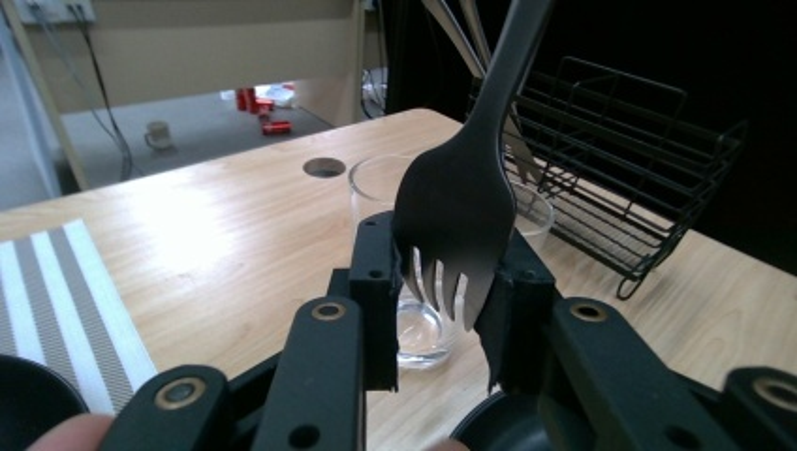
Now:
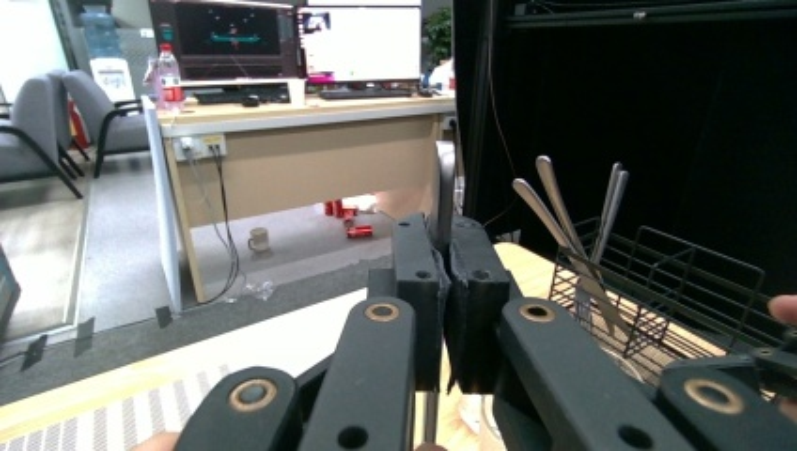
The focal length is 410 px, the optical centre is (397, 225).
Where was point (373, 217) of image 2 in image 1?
[291, 112]
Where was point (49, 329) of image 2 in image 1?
out of view
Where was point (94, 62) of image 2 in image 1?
out of view
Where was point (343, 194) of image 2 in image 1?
[252, 81]
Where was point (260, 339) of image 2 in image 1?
[111, 201]
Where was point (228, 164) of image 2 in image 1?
[98, 34]
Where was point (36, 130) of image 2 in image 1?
out of view
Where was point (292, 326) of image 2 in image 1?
[156, 187]
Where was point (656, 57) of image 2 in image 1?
out of view
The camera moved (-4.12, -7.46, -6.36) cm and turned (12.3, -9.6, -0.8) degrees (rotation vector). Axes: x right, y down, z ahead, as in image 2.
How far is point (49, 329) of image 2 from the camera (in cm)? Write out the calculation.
In image 1: out of view, so can't triangulate
Estimated depth ≈ 149.4 cm
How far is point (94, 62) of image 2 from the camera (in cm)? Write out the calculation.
In image 1: out of view, so can't triangulate
Estimated depth ≈ 377.2 cm
